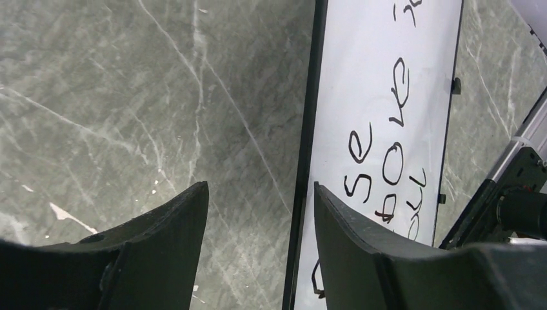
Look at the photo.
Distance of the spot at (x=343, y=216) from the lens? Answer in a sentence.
From the viewpoint of this photo, the spot at (x=343, y=216) is 96 millimeters away.
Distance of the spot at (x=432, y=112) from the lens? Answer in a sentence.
From the viewpoint of this photo, the spot at (x=432, y=112) is 304 millimeters away.
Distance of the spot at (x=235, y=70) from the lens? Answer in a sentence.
From the viewpoint of this photo, the spot at (x=235, y=70) is 320 millimeters away.
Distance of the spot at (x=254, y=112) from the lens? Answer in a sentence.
From the viewpoint of this photo, the spot at (x=254, y=112) is 328 millimeters away.
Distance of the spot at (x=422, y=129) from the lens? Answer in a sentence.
From the viewpoint of this photo, the spot at (x=422, y=129) is 285 millimeters away.
